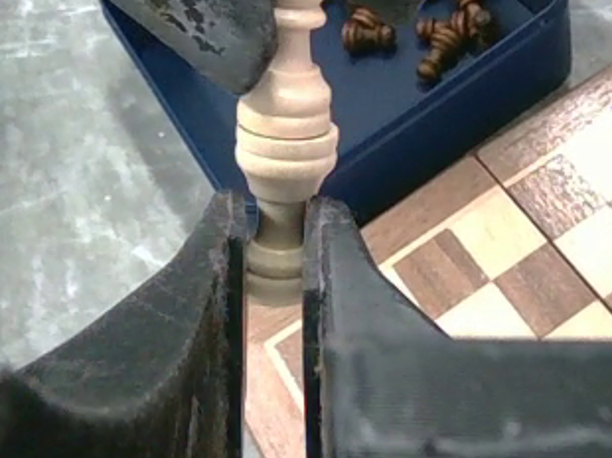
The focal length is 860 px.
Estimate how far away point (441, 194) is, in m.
0.377
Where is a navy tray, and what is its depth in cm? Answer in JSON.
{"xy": [409, 125], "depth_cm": 36.9}
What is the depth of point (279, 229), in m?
0.140
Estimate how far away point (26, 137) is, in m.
0.497
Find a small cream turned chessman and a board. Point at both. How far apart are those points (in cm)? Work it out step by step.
Small cream turned chessman: pixel (287, 133), depth ≈ 13.7 cm
Board: pixel (583, 237), depth ≈ 35.0 cm
Offset in the image plane ≈ 12.2 cm
Depth offset = 35.0 − 13.7 = 21.3 cm
Distance = √(offset in the image plane² + depth offset²) = √(12.2² + 21.3²) = 24.5 cm
